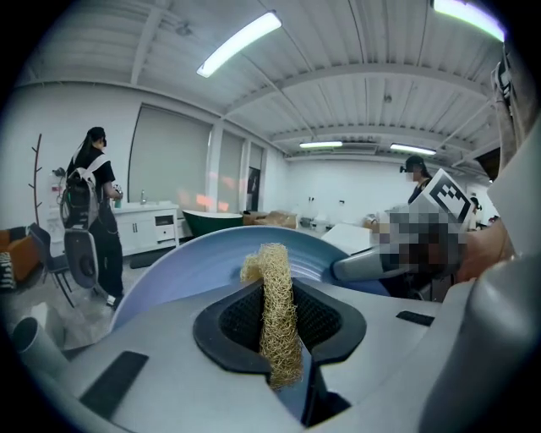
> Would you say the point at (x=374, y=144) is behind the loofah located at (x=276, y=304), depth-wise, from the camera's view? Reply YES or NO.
YES
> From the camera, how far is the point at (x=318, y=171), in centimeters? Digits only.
442.9
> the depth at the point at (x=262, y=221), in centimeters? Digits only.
271.9
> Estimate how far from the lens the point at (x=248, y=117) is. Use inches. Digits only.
103.1
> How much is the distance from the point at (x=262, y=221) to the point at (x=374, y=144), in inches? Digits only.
140.7
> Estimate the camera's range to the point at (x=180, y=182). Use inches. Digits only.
84.1
